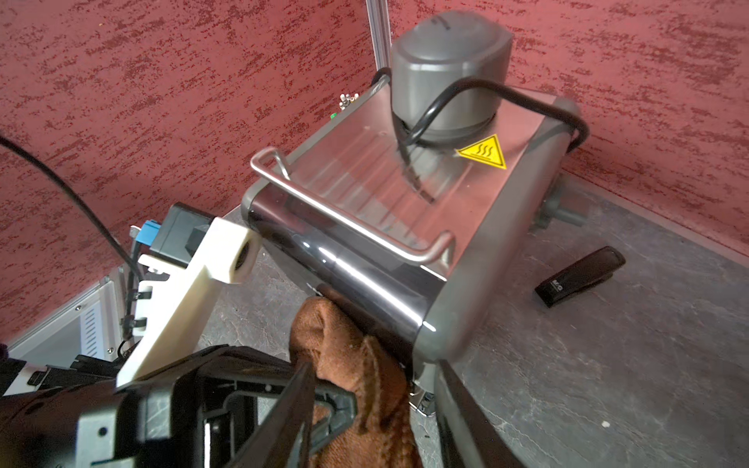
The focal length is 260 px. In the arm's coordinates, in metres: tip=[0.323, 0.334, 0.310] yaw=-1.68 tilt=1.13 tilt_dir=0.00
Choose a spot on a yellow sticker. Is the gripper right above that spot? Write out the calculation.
Yellow sticker: pixel (485, 151)
Spot straight below the gripper: (391, 398)
Offset right in the picture ≈ 0.072 m
Offset up in the picture ≈ 0.127 m
Picture right, in the arm's axes = (cos(yaw), sin(yaw)) = (cos(-1.68), sin(-1.68)) = (-0.109, -0.994)
Picture up, in the arm's axes = (-sin(yaw), cos(yaw)) = (0.994, -0.109)
Move = offset right · picture right + offset up · picture up = 0.072 · (-0.109, -0.994) + 0.127 · (0.994, -0.109) = (0.118, -0.085) m
New position = tip + move = (0.323, 0.334) + (0.118, -0.085) = (0.441, 0.249) m
Distance to move = √(0.118² + (-0.085)²) = 0.145 m
Lined up (within 0.02 m)? 0.145 ≥ 0.02, so no
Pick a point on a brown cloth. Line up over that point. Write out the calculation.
Brown cloth: pixel (349, 359)
Spot straight below the gripper: (391, 398)
Offset right in the picture ≈ -0.020 m
Offset up in the picture ≈ 0.015 m
Picture right, in the arm's axes = (cos(yaw), sin(yaw)) = (cos(-1.68), sin(-1.68)) = (-0.109, -0.994)
Picture up, in the arm's axes = (-sin(yaw), cos(yaw)) = (0.994, -0.109)
Move = offset right · picture right + offset up · picture up = -0.020 · (-0.109, -0.994) + 0.015 · (0.994, -0.109) = (0.017, 0.018) m
New position = tip + move = (0.323, 0.334) + (0.017, 0.018) = (0.340, 0.352) m
Distance to move = √(0.017² + 0.018²) = 0.025 m
Lined up before moving (within 0.02 m)? 0.025 ≥ 0.02, so no
